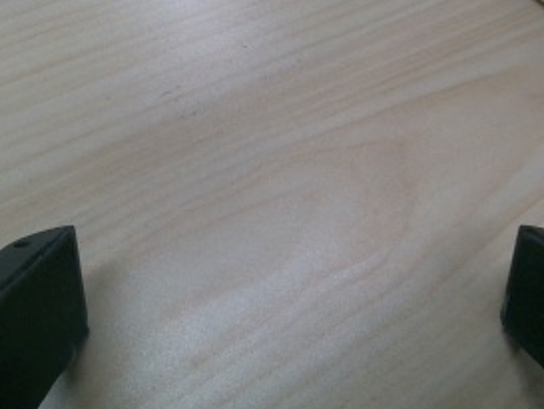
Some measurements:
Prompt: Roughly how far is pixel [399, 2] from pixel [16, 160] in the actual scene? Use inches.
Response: 5.3 inches

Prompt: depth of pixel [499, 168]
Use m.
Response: 0.124 metres

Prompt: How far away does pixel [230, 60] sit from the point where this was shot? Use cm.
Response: 13.8 centimetres

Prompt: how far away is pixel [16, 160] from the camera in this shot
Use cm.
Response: 11.7 centimetres

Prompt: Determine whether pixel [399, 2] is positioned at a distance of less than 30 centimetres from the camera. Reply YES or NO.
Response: YES

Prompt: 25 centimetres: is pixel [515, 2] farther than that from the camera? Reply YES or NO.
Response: NO

